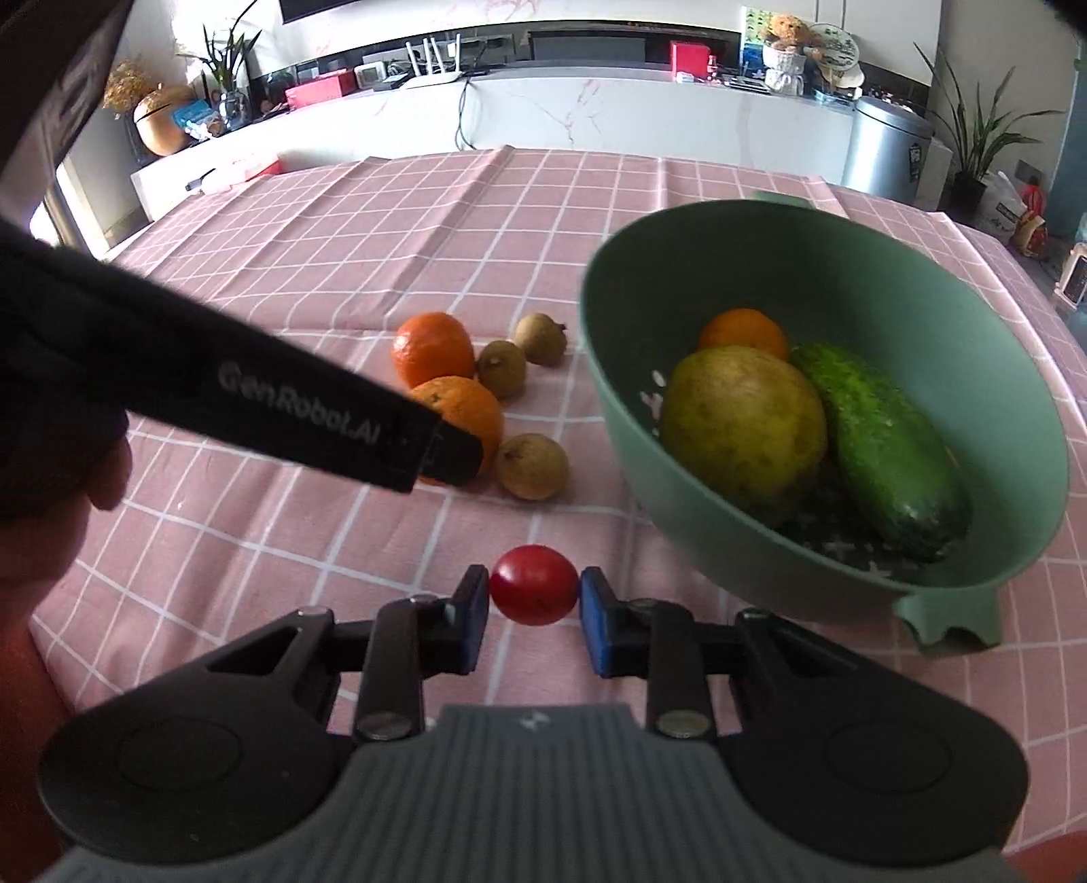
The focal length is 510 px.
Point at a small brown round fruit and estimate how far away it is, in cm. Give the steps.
Position in the image: (530, 464)
Edge pixels: (495, 467), (568, 467)
Size in pixels = 568 − 495 = 73 px
Physical size ≈ 2.8 cm
Distance = focal length × physical size / size in pixels = 510 × 2.8 / 73 = 19.6 cm
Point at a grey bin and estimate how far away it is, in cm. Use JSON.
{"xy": [888, 145], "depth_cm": 93.5}
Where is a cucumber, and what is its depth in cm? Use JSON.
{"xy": [900, 473], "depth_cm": 11.7}
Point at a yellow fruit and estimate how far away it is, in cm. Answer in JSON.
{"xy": [741, 418], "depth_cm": 14.9}
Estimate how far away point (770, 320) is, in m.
0.210
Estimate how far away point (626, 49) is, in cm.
132.6
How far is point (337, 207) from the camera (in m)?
0.424
